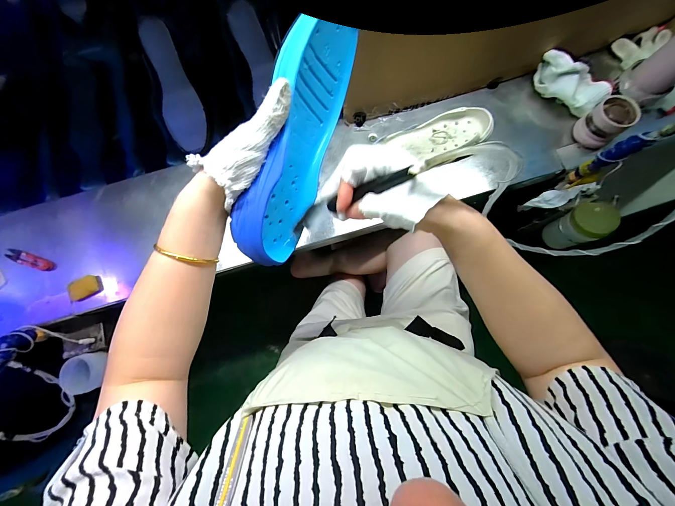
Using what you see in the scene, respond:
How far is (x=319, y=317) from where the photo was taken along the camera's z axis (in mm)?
650

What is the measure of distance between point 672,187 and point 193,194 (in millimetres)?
1065

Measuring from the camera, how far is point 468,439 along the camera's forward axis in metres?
0.178

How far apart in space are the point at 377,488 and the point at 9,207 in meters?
0.901

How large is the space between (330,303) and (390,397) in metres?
0.455

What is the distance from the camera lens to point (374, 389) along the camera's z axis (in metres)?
0.227

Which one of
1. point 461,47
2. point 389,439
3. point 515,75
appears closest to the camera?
point 389,439

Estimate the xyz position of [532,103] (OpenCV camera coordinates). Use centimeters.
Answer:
(40.1, -30.9, 59.9)

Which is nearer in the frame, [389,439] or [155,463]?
[389,439]

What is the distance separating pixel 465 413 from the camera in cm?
20.6

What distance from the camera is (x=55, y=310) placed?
54.6 centimetres

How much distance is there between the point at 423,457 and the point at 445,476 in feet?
0.042

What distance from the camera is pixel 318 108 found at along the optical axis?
1.103 ft

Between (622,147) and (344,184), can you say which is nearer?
(344,184)

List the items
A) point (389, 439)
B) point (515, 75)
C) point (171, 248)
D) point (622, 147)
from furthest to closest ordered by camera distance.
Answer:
1. point (515, 75)
2. point (622, 147)
3. point (171, 248)
4. point (389, 439)

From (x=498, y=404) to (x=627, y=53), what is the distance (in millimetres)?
789

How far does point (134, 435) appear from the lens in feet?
0.716

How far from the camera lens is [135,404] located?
0.796 ft

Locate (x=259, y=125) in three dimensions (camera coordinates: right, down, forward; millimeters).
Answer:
(-73, -119, 271)

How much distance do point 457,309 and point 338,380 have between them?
0.381 metres

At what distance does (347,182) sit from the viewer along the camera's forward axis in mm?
269

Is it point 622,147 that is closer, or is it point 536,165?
point 622,147

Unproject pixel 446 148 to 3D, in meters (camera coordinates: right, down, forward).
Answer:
(0.208, -0.201, 0.557)
